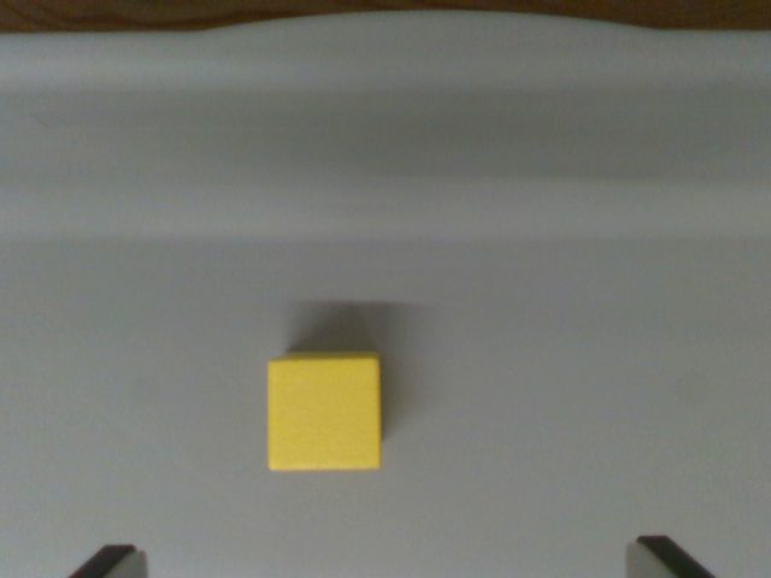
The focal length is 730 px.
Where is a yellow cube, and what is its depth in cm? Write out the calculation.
Position in the image: (322, 394)
Edge pixels: (323, 352), (325, 468)
Size in pixels = sqrt((325 - 323)^2 + (468 - 352)^2) = 116 px
Physical size ≈ 4.5 cm
Depth = focal length * physical size / size in pixels = 730 * 4.5 / 116 = 28.3 cm
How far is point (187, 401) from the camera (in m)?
0.333
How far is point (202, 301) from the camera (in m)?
0.332
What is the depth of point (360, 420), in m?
0.291
